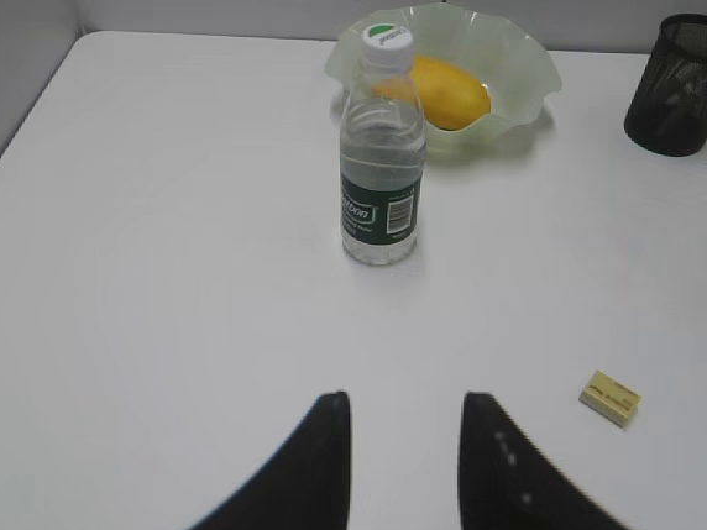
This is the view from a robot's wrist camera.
If objects were handed over in order from the top of the image to the bottom, which of the bottle seen at (382, 173) or the eraser seen at (609, 398) would be handed over first?
Answer:
the bottle
To set a cup at the far left of the pair in the image, next to which object should it go, the bottle seen at (382, 173) or the eraser seen at (609, 398)?
Answer:
the bottle
When handing tools across in bottom-to-top image order, which of the bottle seen at (382, 173) or the eraser seen at (609, 398) passes over last?
Answer:
the bottle
